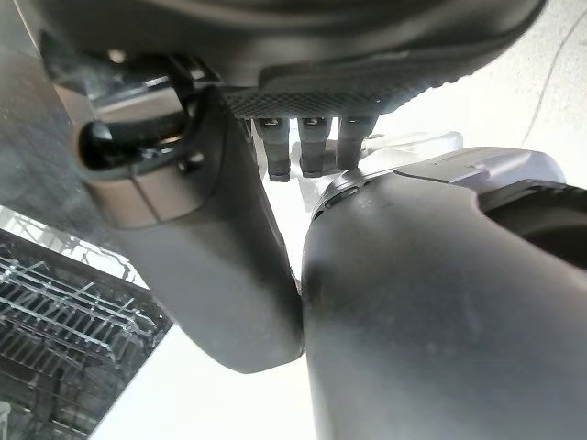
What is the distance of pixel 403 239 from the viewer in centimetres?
6.7

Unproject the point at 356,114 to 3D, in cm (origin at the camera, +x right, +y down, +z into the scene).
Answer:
(1.8, -3.3, 7.8)

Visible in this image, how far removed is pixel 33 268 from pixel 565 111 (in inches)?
48.93

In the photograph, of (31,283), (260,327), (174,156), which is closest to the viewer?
(174,156)

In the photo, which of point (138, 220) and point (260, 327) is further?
point (260, 327)

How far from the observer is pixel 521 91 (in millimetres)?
657

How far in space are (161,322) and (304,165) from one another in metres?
0.539

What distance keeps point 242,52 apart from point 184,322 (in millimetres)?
61

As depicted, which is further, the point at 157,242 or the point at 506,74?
the point at 506,74

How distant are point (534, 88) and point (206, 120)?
2.947ft

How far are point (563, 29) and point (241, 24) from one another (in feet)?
2.981

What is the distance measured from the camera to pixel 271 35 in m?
0.044

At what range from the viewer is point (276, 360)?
0.277 ft

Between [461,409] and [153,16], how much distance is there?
0.234ft

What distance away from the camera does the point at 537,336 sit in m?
0.040

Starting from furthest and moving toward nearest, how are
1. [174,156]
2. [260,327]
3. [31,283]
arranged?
1. [31,283]
2. [260,327]
3. [174,156]

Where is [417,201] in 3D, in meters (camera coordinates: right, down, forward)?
(0.037, -0.008, 0.083)

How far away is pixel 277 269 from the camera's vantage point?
7.0 cm

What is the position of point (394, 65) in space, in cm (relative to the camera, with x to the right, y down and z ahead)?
(2.0, -3.2, 5.4)

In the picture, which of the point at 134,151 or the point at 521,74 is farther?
the point at 521,74

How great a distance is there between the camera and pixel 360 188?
121 millimetres

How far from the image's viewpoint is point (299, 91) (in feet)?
0.205

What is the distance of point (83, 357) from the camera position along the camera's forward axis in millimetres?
479
